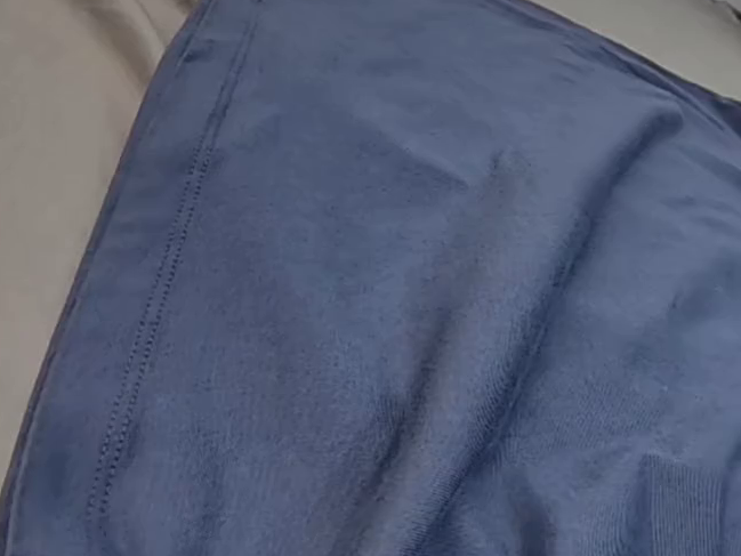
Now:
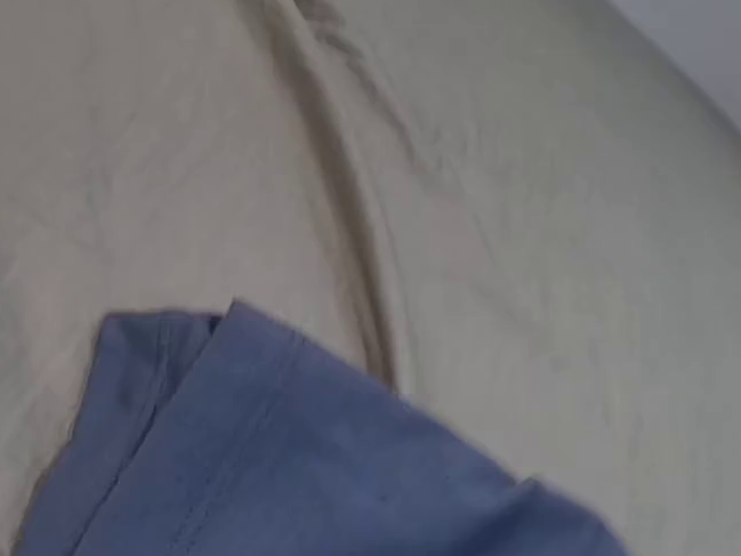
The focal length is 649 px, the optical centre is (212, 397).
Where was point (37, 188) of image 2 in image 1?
out of view
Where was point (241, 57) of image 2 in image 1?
[37, 16]
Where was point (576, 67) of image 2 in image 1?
out of view
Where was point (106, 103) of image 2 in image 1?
out of view
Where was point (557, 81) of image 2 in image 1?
out of view
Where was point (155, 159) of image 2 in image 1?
out of view
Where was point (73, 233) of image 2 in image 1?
out of view
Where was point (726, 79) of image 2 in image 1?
out of view
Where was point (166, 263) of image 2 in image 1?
out of view
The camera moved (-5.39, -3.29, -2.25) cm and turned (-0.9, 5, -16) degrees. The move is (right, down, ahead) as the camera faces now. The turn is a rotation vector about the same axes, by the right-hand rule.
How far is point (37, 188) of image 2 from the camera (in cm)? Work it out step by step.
Same point in image 1: out of view, so can't triangulate
Depth by eye ≈ 16.7 cm
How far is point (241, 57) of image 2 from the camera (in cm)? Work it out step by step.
Same point in image 1: (37, 16)
Lens distortion: too large to triangulate
Depth by eye ≈ 23.4 cm
